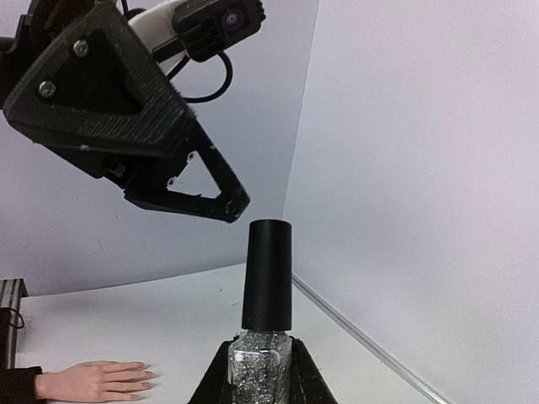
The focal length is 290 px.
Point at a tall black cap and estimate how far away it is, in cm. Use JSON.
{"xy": [268, 277], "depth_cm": 8.6}
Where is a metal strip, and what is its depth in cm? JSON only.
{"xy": [326, 307], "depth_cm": 71.2}
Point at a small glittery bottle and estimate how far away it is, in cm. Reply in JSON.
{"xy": [261, 353], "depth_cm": 7.4}
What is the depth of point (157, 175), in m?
0.160
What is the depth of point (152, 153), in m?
0.081
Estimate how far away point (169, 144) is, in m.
0.079
